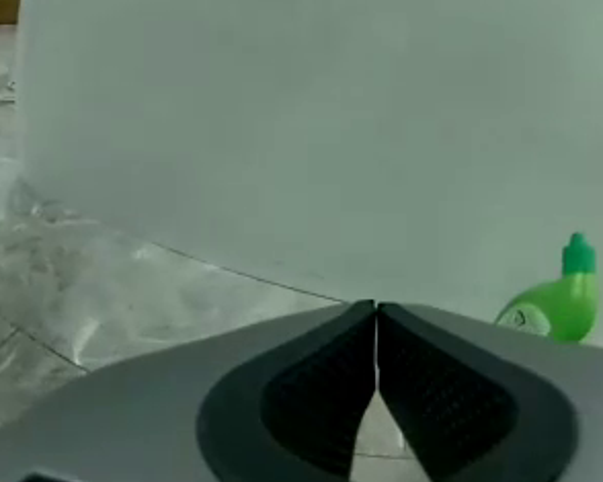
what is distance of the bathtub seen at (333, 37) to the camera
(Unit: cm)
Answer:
25.0 centimetres
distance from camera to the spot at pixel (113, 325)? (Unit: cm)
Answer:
33.9 centimetres
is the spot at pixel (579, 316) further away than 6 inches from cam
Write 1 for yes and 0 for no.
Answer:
1
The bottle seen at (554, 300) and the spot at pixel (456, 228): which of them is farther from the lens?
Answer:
the spot at pixel (456, 228)
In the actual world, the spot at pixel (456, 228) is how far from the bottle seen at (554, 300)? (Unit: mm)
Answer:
141 millimetres
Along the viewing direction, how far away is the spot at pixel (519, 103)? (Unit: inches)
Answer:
9.7 inches
